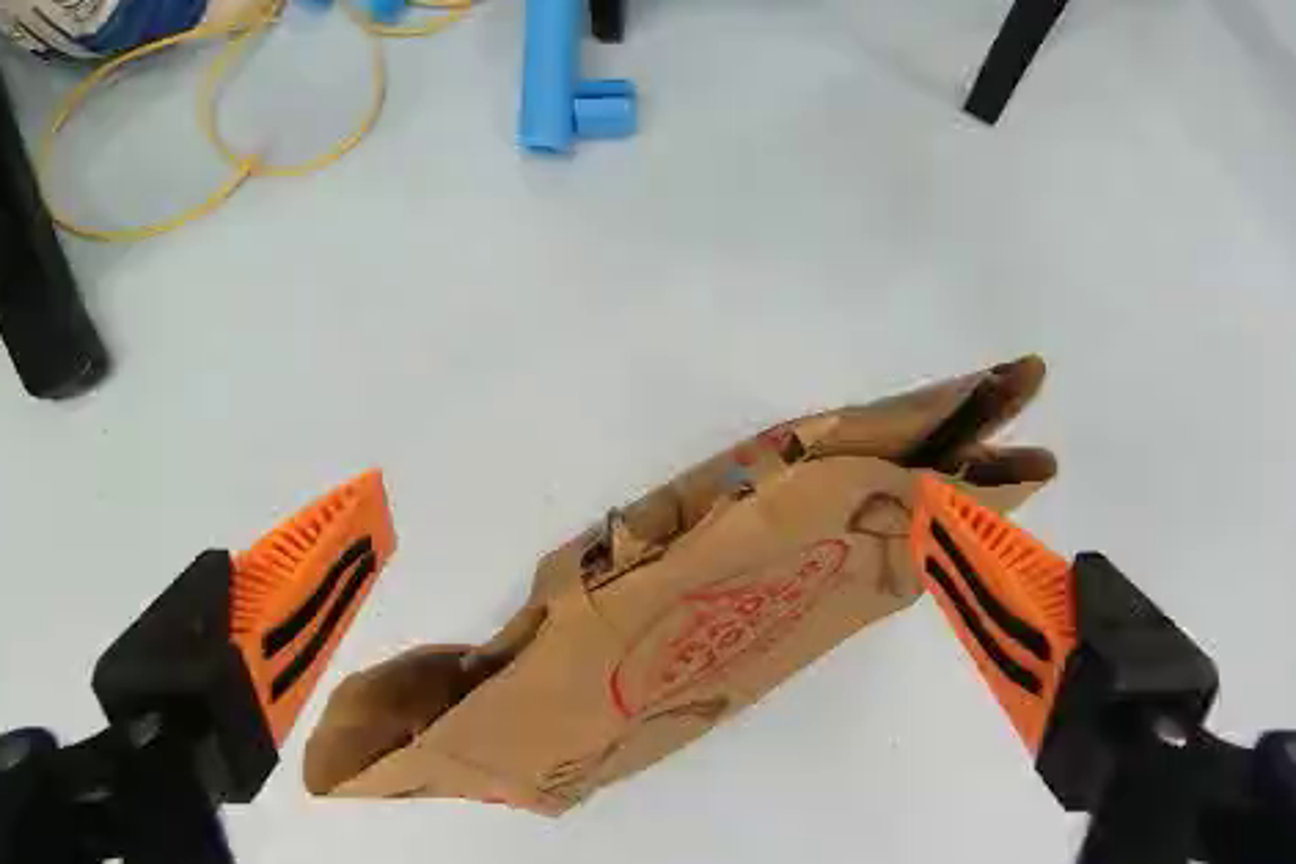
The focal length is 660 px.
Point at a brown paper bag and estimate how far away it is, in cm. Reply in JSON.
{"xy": [689, 603], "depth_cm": 37.4}
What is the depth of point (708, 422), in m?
0.645
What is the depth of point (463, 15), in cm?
76.3
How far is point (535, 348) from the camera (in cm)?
66.4
